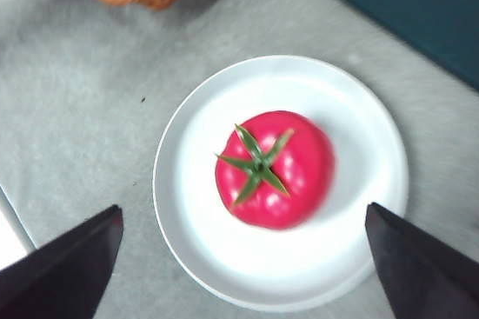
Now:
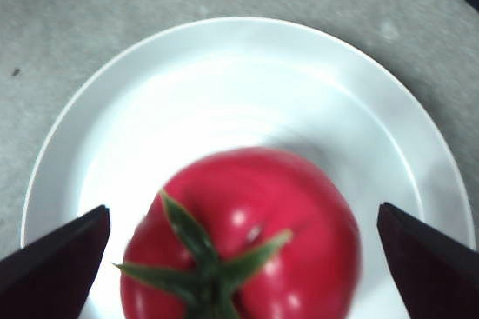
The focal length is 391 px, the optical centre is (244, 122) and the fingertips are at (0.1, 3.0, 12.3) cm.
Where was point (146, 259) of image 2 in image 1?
[231, 157]
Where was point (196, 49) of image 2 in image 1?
[246, 76]
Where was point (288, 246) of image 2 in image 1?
[292, 138]
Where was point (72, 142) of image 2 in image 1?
[179, 131]
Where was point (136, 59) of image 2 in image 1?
[214, 83]
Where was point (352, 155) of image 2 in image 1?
[338, 125]
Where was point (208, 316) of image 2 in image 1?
[258, 177]
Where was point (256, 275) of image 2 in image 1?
[278, 155]
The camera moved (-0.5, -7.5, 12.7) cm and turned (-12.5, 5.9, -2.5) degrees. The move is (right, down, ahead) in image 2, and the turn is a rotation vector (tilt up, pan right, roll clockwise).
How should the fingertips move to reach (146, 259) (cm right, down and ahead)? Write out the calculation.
Same point in image 1: (231, 157)
Lens distortion: small
Without the rotation = (231, 157) rotated by (12.5, -5.9, 2.5) degrees = (190, 70)
Parallax in y = 70 - 259 = -189 px
Pixels from centre = 70 - 122 = -52 px
Depth = (focal length * move down - pixels from centre * move ahead) / parallax = (391 * (-7.5) - (-52) * 12.7) / (-189) = (-2932.5 - (-660.4)) / (-189) = -2272.1 / (-189) = 12.0 cm
Right of the camera = (x - centre x) * depth / focal length = (146 - 244) * 12.0 / 391 = -3.0 cm
Down from the camera = (y - centre y) * depth / focal length = (259 - 122) * 12.0 / 391 = 4.2 cm
Offset = (right, down, depth) - fingertips = (-3.0, 4.2, 12.0) - (0.1, 3.0, 12.3) = (-3.1, 1.2, -0.3) cm
Would closing now pinch that exact spot? maybe
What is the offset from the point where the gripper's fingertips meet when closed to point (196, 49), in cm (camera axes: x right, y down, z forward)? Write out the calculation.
Same point in image 1: (246, 76)
Lens distortion: small
Without the rotation = (246, 76) rotated by (12.5, -5.9, 2.5) degrees = (209, -15)
Parallax in y = -15 - 49 = -64 px
Pixels from centre = -15 - 122 = -137 px
Depth = (focal length * move down - pixels from centre * move ahead) / parallax = (391 * (-7.5) - (-137) * 12.7) / (-64) = (-2932.5 - (-1739.9)) / (-64) = -1192.6 / (-64) = 18.6 cm
Right of the camera = (x - centre x) * depth / focal length = (196 - 244) * 18.6 / 391 = -2.3 cm
Down from the camera = (y - centre y) * depth / focal length = (49 - 122) * 18.6 / 391 = -3.5 cm
Offset = (right, down, depth) - fingertips = (-2.3, -3.5, 18.6) - (0.1, 3.0, 12.3) = (-2.4, -6.5, 6.3) cm
Would closing now pinch that exact spot? no
